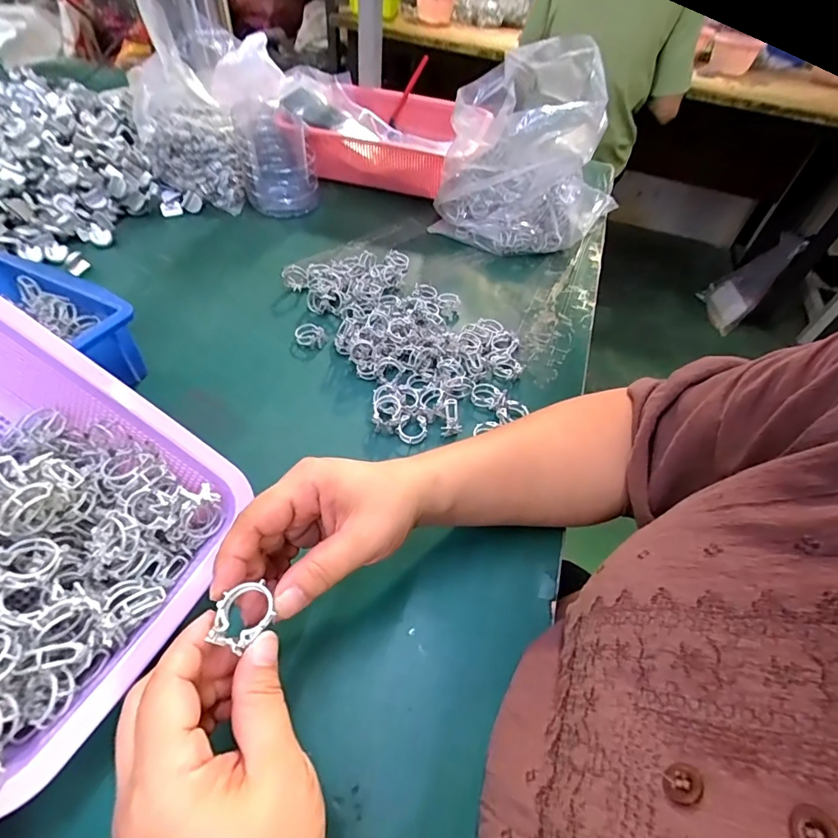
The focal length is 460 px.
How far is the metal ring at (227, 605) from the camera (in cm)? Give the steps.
Edge pixels: (263, 580), (205, 641)
True span ~ 3.9 cm
Span in pixels = sqrt((263 - 205)**2 + (641 - 580)**2) = 84 px
Depth = focal length * true span / span in pixels = 460 * 3.9 / 84 = 21.4 cm
